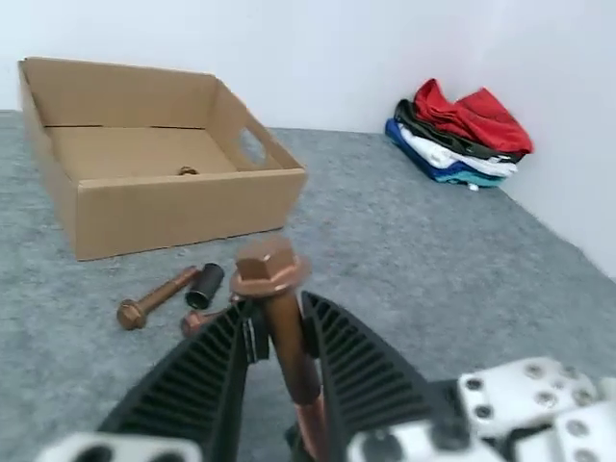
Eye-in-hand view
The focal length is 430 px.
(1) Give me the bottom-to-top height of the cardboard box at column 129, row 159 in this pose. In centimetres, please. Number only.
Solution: 6.5
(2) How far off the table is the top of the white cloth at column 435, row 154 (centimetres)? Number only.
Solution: 3.1
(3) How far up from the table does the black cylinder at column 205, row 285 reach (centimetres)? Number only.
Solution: 1.5
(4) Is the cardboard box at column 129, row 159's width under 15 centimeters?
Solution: No
